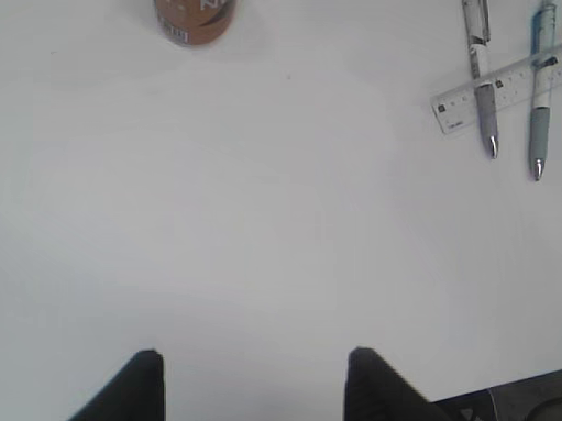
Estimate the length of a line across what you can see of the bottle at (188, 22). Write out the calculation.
Physical span ≈ 4.8 cm
Edges: (160, 22), (229, 22)
Apparent span = 229 − 160 = 69 px
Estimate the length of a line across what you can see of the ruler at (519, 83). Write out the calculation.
Physical span ≈ 3.0 cm
Edges: (511, 63), (526, 99)
Apparent span = √((526 − 511)² + (99 − 63)²) = 39 px
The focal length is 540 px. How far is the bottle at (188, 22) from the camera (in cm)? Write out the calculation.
Distance = focal length × physical span / apparent span = 540 × 4.8 / 69 = 37.6 cm
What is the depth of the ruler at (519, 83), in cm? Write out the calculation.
Distance = focal length × physical span / apparent span = 540 × 3.0 / 39 = 41.5 cm
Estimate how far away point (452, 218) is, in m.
0.408
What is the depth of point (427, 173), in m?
0.409
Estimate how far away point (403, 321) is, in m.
0.399
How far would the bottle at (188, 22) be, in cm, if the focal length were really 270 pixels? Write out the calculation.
Distance = focal length × physical span / apparent span = 270 × 4.8 / 69 = 18.8 cm
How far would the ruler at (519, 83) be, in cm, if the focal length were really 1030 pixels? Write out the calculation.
Distance = focal length × physical span / apparent span = 1030 × 3.0 / 39 = 79.2 cm
